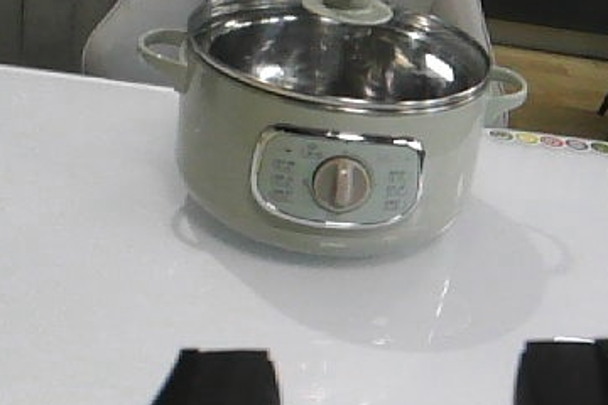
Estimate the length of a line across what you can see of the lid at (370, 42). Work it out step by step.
Actual span ≈ 23.2 cm
Edge pixels: (196, 11), (489, 64)
Apparent span = √((489 − 196)² + (64 − 11)²) = 298 px
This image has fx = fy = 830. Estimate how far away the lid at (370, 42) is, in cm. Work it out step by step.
Depth = focal length × actual span ÷ apparent span = 830 × 23.2 ÷ 298 = 64.6 cm
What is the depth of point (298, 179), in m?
0.570
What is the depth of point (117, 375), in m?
0.502
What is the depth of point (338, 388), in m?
0.516
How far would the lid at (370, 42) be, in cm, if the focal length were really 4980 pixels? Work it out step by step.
Depth = focal length × actual span ÷ apparent span = 4980 × 23.2 ÷ 298 = 387.7 cm
